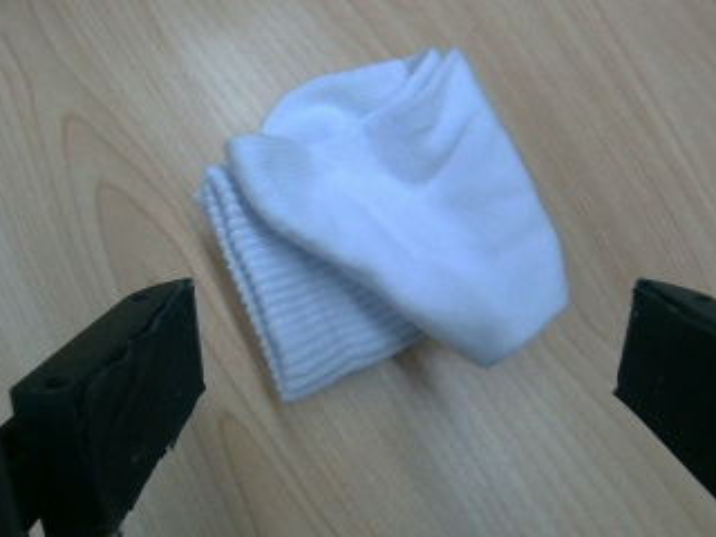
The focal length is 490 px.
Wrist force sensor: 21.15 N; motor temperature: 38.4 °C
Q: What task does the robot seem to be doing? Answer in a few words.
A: Picking up a white sock
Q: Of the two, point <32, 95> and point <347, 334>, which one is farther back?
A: point <32, 95>
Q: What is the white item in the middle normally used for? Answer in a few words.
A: Wearing on a foot
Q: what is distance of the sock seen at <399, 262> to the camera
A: approximately 14.0 cm
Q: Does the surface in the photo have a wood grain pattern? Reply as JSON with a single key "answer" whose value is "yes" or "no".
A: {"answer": "yes"}
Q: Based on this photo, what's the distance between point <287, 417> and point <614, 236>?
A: approximately 14.5 cm
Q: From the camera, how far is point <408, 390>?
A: approximately 16.9 cm
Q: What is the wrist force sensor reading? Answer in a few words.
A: 21.15 N
